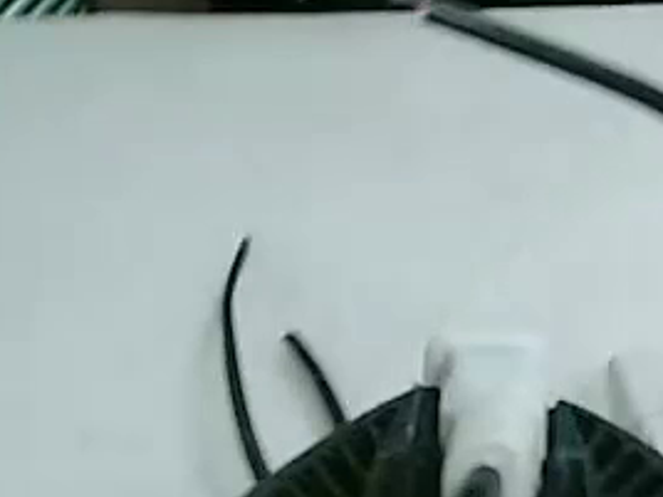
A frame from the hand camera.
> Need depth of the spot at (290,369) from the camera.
About 342 millimetres
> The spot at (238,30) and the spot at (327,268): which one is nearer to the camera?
The spot at (327,268)
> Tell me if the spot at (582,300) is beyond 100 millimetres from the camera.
Yes
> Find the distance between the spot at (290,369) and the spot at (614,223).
About 112 millimetres
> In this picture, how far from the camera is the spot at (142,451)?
About 334 millimetres
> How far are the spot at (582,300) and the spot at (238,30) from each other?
About 223 millimetres
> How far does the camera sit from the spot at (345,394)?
About 329 millimetres
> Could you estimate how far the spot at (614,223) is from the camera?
About 352 millimetres
